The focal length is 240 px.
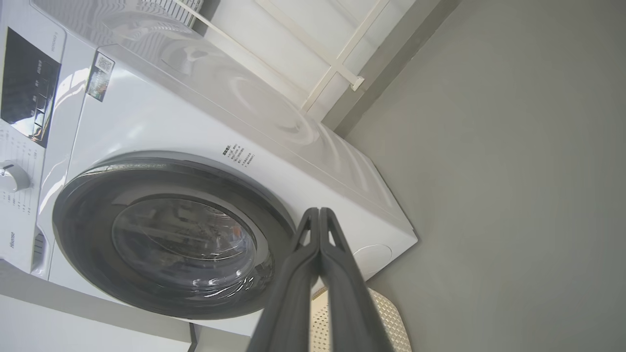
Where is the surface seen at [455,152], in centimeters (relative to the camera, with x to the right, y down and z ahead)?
(39.4, -11.2, 64.4)

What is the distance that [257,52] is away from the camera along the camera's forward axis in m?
1.20

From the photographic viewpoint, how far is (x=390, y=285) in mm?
617

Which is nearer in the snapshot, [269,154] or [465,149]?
[269,154]

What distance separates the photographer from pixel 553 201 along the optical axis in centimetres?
40.5

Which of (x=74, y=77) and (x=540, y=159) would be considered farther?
(x=540, y=159)

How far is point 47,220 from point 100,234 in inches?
4.50

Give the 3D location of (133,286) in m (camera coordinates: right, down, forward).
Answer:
(-0.423, 0.222, 0.563)

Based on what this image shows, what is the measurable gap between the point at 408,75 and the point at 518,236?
2.868 feet

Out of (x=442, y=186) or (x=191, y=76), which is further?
(x=442, y=186)

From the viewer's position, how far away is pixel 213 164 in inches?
16.15

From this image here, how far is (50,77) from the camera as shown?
1.057 ft

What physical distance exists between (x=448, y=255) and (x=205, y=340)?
1.74 metres

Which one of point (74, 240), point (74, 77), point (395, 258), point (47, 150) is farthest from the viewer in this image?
point (395, 258)

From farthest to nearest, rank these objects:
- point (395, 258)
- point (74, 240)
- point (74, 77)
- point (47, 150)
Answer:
point (395, 258)
point (74, 240)
point (47, 150)
point (74, 77)

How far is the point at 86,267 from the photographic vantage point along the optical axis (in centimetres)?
48.5

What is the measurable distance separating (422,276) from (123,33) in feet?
2.47

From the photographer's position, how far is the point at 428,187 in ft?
2.19

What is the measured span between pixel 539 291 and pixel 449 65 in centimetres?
79.5

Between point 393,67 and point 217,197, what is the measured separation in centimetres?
105.5

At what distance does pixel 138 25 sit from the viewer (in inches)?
17.64

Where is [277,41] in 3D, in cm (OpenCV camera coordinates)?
(-16.5, -75.2, 117.4)

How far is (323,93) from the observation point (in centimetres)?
134.8
